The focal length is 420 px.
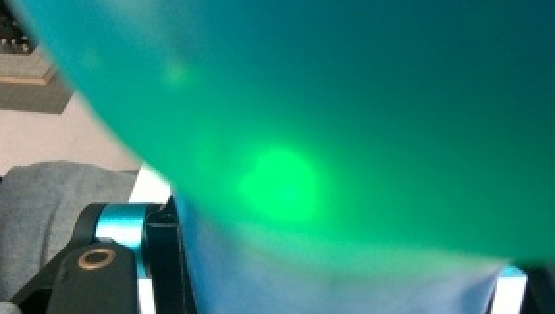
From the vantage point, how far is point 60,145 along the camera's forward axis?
113.7cm

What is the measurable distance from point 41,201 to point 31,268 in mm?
62

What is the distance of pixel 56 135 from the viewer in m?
1.163

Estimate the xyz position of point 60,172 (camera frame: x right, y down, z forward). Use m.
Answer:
(-0.210, 0.015, 0.397)

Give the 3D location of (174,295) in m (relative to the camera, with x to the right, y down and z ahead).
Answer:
(-0.022, 0.029, 0.087)

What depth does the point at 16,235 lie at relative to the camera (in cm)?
33.8

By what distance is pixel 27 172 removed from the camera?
15.53 inches

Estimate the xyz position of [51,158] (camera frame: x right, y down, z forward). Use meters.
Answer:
(-0.612, 0.005, 1.107)

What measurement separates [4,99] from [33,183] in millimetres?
1106

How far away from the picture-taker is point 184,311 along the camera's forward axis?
0.291 feet

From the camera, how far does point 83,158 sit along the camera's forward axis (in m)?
1.103

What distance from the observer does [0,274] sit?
32.0 cm

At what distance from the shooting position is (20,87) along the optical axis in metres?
1.301

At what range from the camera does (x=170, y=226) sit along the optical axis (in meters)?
0.083
